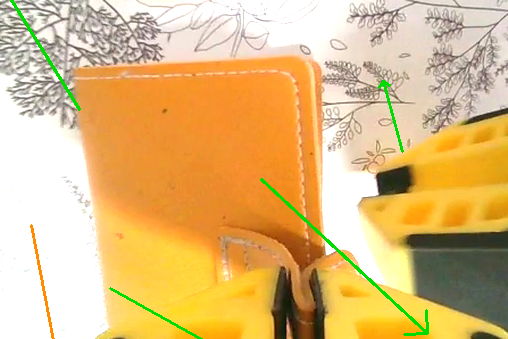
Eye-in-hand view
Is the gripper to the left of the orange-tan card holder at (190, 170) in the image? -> no
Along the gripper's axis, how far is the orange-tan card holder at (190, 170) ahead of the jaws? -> 1.1 in
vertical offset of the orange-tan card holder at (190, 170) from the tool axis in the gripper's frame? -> 0.5 in up
